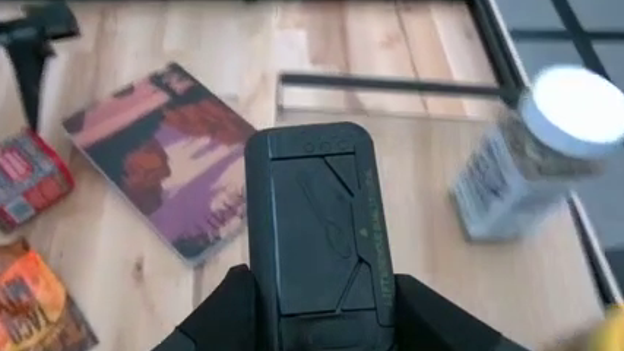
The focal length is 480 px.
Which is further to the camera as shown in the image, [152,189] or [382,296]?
[152,189]

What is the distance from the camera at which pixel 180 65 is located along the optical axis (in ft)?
1.824

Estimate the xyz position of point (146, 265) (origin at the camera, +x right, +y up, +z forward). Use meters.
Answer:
(-0.152, -0.083, 0.420)

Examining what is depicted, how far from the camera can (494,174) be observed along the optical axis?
26.2 centimetres

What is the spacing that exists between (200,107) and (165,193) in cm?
11.6

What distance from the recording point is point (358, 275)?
9.9 cm

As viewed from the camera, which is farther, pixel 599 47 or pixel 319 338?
pixel 599 47

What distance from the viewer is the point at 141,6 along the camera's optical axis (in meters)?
0.618

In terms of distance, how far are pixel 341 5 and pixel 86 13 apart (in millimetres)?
331

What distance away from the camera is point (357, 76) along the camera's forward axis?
583mm

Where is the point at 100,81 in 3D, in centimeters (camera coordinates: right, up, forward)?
(-24.6, 10.9, 53.9)

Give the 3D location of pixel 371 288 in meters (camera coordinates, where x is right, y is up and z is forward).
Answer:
(0.012, -0.024, 0.098)

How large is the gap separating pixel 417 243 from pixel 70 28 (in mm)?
332

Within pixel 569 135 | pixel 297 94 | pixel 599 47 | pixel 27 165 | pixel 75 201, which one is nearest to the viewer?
pixel 569 135

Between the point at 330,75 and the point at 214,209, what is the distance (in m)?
0.231

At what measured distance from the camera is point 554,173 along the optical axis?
237 millimetres

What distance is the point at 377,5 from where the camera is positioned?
0.663m

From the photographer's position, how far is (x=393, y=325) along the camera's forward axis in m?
0.094

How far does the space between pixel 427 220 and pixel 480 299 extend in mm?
58

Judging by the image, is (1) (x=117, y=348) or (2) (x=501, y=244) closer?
(2) (x=501, y=244)

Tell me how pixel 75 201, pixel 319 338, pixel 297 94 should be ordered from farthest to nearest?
1. pixel 297 94
2. pixel 75 201
3. pixel 319 338

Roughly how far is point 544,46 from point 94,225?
1.849 metres

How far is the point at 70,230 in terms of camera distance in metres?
0.431
